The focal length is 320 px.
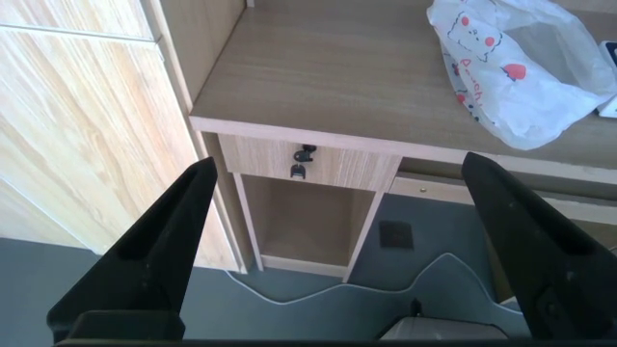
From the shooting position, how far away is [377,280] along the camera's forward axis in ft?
3.465

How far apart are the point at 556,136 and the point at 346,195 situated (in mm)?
708

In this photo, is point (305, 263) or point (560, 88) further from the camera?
point (305, 263)

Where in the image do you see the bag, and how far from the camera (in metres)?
(521, 72), 0.391 metres

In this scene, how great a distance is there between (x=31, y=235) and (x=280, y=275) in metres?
0.871

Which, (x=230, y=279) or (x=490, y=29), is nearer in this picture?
(x=490, y=29)

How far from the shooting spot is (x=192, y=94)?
0.471 meters

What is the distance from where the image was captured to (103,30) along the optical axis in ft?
1.245

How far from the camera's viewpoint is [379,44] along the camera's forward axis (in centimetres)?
58.8

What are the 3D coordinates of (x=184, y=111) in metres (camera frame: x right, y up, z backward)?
(-0.187, 0.103, -0.474)

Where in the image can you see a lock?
(308, 148)

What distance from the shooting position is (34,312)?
1.000 metres

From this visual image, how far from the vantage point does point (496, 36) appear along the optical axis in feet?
1.308

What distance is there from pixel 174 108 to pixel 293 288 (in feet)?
2.496

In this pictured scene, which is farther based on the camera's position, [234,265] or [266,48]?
[234,265]

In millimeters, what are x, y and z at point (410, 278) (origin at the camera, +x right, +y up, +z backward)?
(339, -329, -1056)

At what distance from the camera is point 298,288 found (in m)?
1.046

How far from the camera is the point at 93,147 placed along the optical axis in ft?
1.912

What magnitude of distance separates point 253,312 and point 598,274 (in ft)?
3.417
